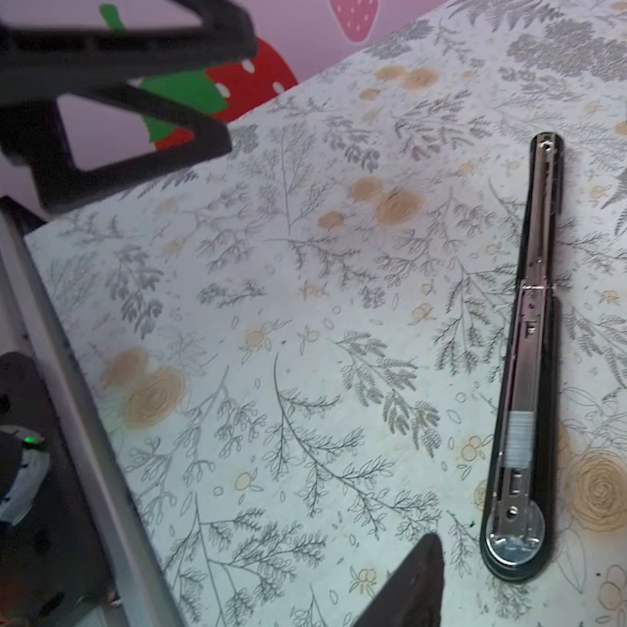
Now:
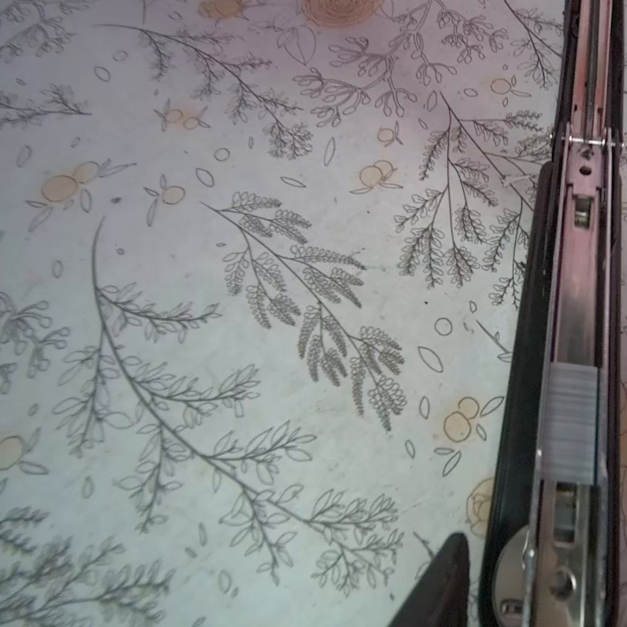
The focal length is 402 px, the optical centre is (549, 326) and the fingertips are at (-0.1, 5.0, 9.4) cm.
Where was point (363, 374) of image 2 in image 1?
[417, 428]
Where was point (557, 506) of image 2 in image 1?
[511, 480]
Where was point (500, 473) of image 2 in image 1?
[491, 476]
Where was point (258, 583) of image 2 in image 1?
[368, 539]
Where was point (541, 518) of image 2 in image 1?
[501, 486]
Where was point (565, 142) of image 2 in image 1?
[521, 289]
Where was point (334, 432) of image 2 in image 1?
[404, 460]
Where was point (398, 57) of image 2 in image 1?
[431, 238]
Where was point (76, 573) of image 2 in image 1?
[280, 538]
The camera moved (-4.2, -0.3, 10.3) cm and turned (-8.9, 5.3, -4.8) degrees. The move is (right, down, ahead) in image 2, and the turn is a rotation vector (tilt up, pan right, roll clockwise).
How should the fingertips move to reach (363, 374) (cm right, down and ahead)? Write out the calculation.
Same point in image 1: (417, 428)
Lens distortion: small, but non-square pixels can throw off triangulation
Depth by eye ≈ 13.0 cm
Right of the camera = (x − centre x) × depth ÷ focal length = (363 − 549) × 13.0 ÷ 402 = -6.0 cm
Down from the camera = (y − centre y) × depth ÷ focal length = (374 − 326) × 13.0 ÷ 402 = 1.6 cm
Offset = (right, down, depth) − fingertips = (-6.0, 1.6, 13.0) − (-0.1, 5.0, 9.4) = (-5.9, -3.4, 3.6) cm
Between the fingers? no
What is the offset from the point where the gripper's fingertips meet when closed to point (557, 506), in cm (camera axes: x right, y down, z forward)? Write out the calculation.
Same point in image 1: (511, 480)
Lens distortion: small, but non-square pixels can throw off triangulation
Depth by eye ≈ 8.8 cm
Right of the camera ≈ 0.2 cm
Down from the camera ≈ 3.7 cm
Offset = (right, down, depth) − fingertips = (0.2, 3.7, 8.8) − (-0.1, 5.0, 9.4) = (0.3, -1.3, -0.6) cm
Between the fingers? maybe
